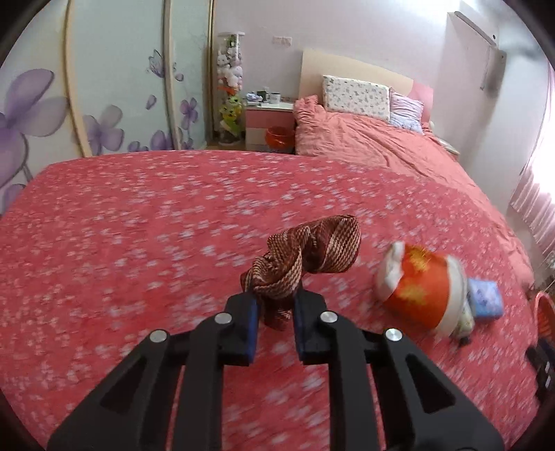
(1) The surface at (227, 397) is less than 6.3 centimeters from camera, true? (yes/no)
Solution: no
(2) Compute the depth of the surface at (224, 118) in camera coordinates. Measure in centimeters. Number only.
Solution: 178.6
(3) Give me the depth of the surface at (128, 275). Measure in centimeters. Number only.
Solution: 16.6
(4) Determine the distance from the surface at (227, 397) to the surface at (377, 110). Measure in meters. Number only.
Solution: 2.063
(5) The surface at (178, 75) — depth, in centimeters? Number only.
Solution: 108.0
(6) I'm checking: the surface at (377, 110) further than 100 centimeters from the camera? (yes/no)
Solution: yes
